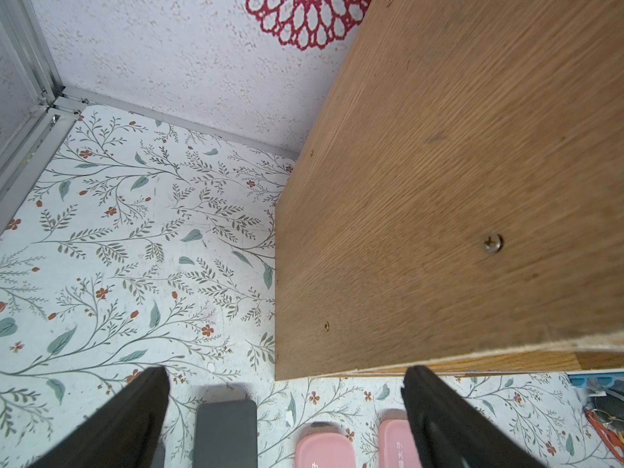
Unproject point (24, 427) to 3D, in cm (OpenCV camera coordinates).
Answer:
(-28.0, 17.7, 23.5)

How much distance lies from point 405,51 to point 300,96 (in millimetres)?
324

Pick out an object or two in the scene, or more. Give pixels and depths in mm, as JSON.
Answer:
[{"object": "shelf", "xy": [462, 202], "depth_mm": 122}]

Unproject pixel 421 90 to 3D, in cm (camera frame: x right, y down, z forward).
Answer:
(6.3, -7.9, 15.7)

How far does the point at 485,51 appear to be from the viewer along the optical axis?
0.122 m

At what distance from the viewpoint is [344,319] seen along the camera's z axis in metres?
0.204

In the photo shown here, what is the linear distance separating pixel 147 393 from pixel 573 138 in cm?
15.2

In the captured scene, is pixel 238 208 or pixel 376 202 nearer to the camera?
pixel 376 202

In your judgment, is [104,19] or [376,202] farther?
[104,19]

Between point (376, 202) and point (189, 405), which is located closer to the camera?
point (376, 202)

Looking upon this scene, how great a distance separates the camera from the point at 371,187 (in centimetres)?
19.3

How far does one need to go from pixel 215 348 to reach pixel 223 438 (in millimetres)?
91

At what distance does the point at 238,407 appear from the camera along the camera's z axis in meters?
0.292

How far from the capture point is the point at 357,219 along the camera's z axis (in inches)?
8.11

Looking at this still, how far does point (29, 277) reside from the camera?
28.5cm

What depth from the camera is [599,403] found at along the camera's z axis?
0.536m

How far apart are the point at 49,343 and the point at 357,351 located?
333 millimetres

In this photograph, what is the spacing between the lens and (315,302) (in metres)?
0.258
